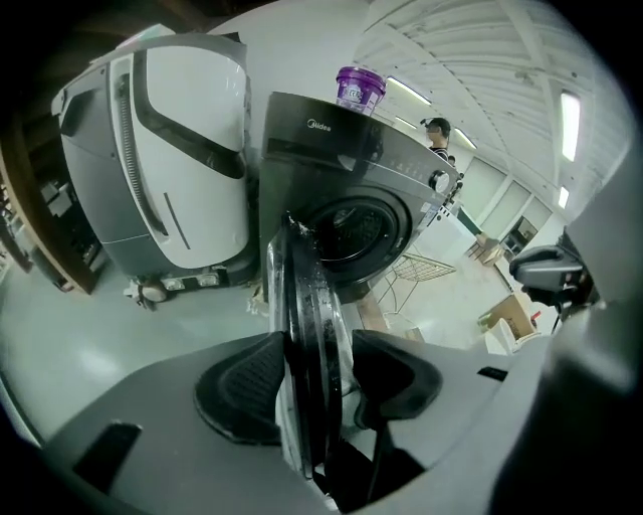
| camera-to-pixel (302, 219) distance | 0.408 m |
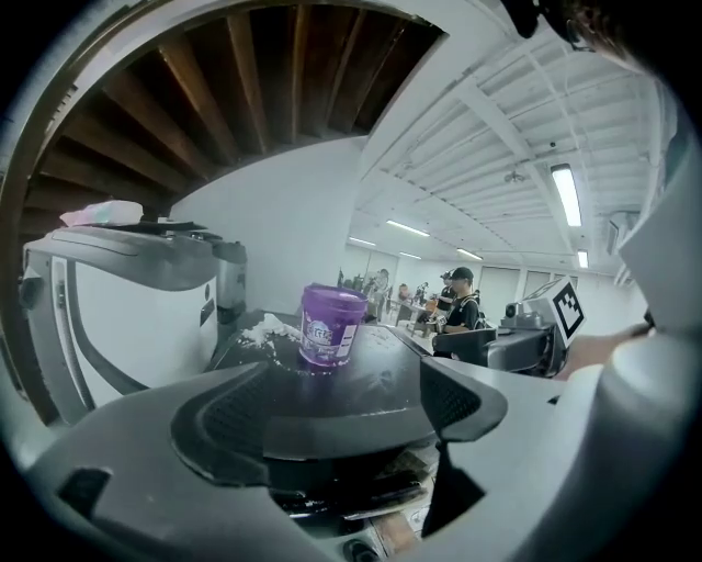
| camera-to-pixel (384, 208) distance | 3.434 m |
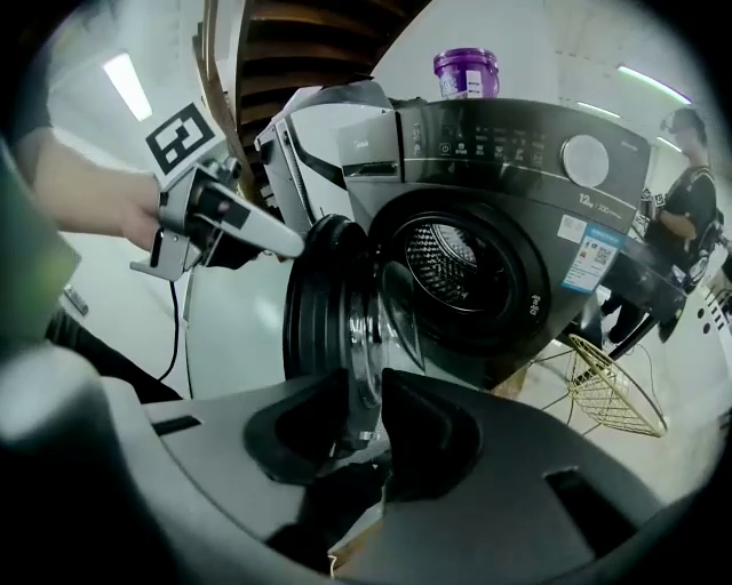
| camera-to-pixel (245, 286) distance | 1.496 m |
